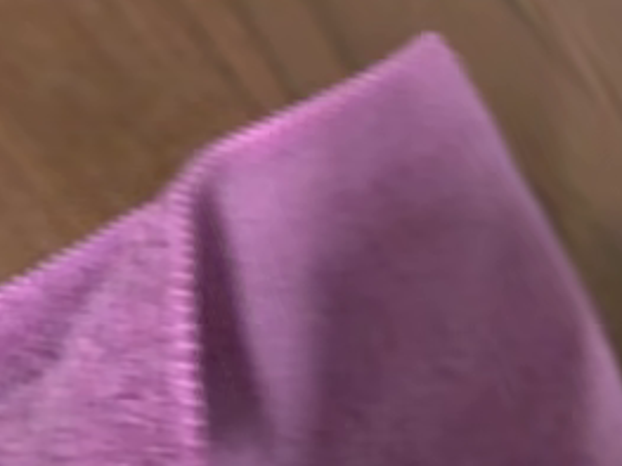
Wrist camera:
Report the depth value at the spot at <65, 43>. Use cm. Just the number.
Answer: 17.7
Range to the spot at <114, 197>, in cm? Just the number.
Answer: 17.1
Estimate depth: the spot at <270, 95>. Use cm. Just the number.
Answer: 19.3
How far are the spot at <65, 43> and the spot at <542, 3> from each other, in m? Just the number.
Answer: 0.142
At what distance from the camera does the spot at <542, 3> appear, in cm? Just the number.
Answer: 23.8
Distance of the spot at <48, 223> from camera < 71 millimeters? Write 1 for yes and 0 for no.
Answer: 0
